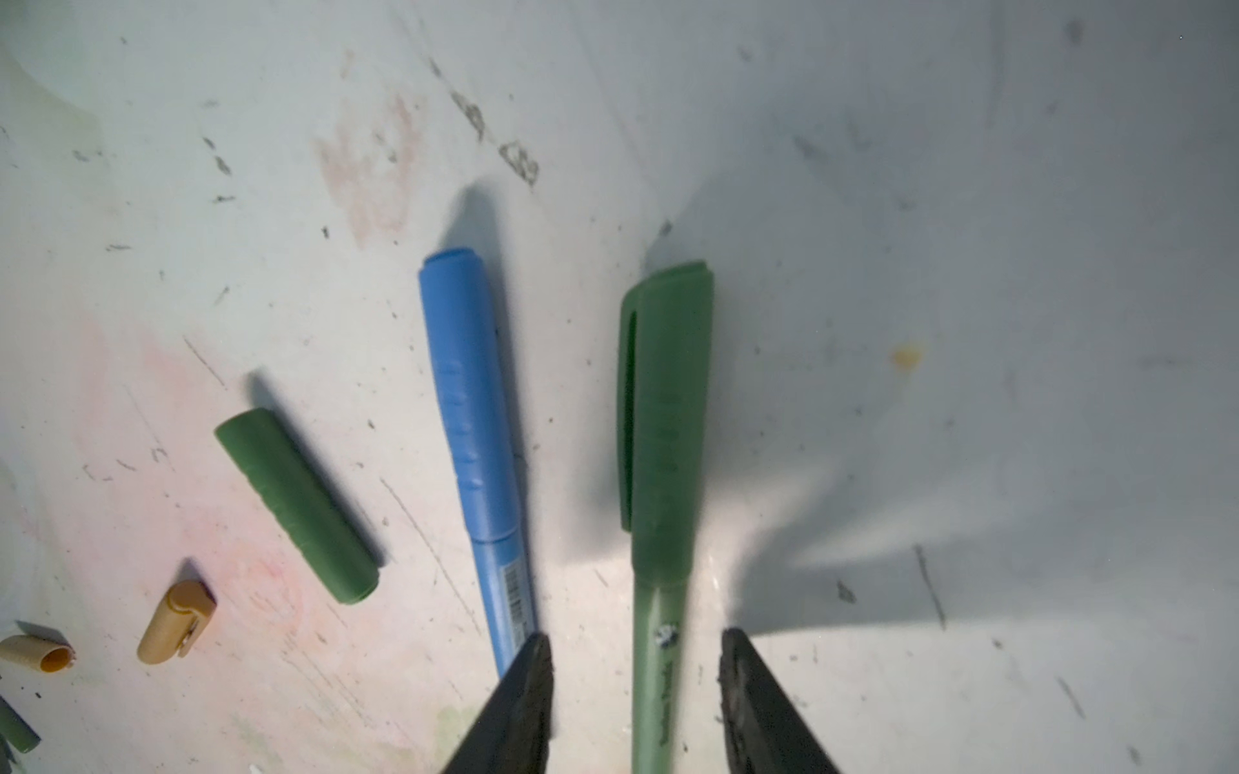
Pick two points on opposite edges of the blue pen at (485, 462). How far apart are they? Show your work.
Physical size ≈ 1.3 cm
Edge pixels: (453, 467), (514, 458)
Size in the image = √((514 − 453)² + (467 − 458)²) = 62 px
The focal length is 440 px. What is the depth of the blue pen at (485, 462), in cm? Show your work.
Depth = focal length × physical size ÷ size in the image = 440 × 1.3 ÷ 62 = 9.2 cm
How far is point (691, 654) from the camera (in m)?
0.107
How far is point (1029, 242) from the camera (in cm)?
6.2
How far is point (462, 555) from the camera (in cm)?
12.1
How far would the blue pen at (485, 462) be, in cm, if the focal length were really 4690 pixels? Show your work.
Depth = focal length × physical size ÷ size in the image = 4690 × 1.3 ÷ 62 = 98.3 cm
